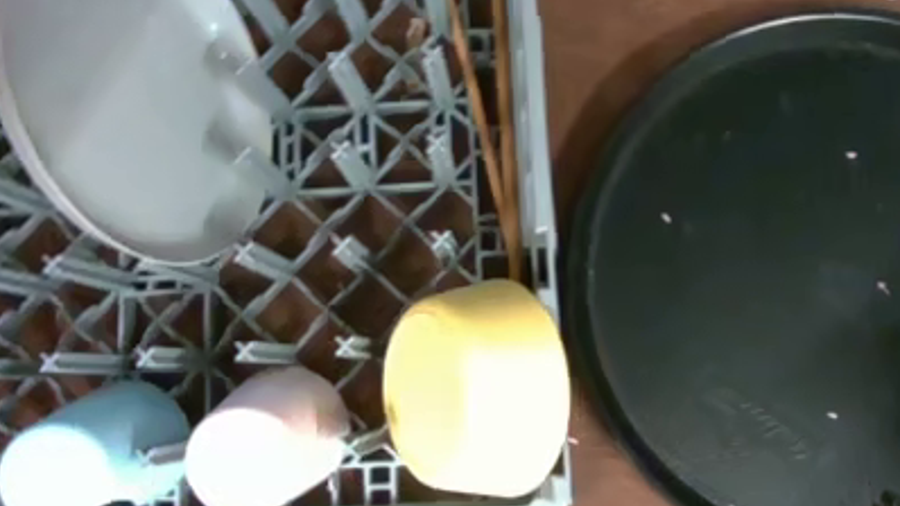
(1) If the photo were flipped vertically, which side would the light-blue cup at (x=82, y=464) be on, left or right?
Solution: left
(2) Panning which way, right or left, would carry the pink cup at (x=267, y=443) out of view before it ever reaches the centre?
Solution: right
(3) Suppose the robot picks up the light-blue cup at (x=82, y=464), then the pink cup at (x=267, y=443). Which way does its hand move between the picks, left or right?
Solution: right
(4) A crop window starts centred on the image; to bring it closer to the grey-green plate at (x=125, y=75), should it slide right or left?
Solution: left
